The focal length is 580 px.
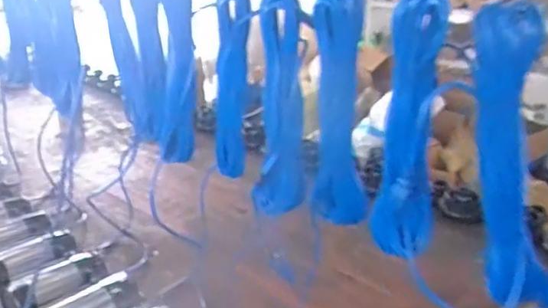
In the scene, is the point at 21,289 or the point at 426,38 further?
the point at 21,289

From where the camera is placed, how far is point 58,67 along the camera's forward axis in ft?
4.300

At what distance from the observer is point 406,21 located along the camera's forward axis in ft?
2.185

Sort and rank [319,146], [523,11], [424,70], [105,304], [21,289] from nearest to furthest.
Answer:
[523,11], [424,70], [319,146], [21,289], [105,304]

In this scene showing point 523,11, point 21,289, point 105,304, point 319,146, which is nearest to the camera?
point 523,11

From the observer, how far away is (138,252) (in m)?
1.374

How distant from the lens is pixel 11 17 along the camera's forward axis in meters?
1.447

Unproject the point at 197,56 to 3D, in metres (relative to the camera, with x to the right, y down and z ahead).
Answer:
(-0.135, -0.172, 1.013)

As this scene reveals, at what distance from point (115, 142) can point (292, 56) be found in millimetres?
1295

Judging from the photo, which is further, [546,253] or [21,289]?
[546,253]

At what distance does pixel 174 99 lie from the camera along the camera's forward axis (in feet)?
3.412

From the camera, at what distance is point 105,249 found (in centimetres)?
136.2

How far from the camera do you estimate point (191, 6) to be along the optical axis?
984 mm

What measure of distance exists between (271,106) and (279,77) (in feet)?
0.161

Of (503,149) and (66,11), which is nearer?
(503,149)

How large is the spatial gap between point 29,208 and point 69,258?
1.045 feet

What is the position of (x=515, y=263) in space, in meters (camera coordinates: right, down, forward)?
(0.279, 0.127, 0.680)

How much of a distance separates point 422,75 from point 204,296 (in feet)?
2.336

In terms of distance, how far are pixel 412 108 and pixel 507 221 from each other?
0.167 meters

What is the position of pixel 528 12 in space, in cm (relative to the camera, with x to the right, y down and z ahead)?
(25.7, -14.3, 59.3)

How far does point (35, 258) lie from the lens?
1157 millimetres

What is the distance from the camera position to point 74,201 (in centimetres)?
155.2

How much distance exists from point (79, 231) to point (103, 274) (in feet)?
0.931
